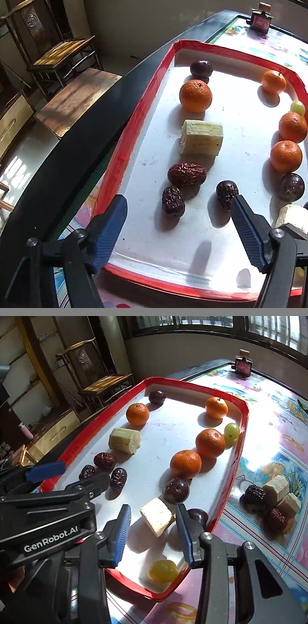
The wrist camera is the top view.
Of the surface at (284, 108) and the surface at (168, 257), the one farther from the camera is the surface at (284, 108).
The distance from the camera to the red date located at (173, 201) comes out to 13.5 centimetres.
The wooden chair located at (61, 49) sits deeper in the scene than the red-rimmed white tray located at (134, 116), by 85.7 centimetres.
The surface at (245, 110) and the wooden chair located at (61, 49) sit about 134.7 centimetres from each other.
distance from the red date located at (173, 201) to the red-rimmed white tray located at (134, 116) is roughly 8.4 centimetres
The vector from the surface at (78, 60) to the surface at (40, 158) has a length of 76.9 centimetres.
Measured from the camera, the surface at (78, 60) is 112.3 centimetres away.
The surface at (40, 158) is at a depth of 113.2 centimetres.
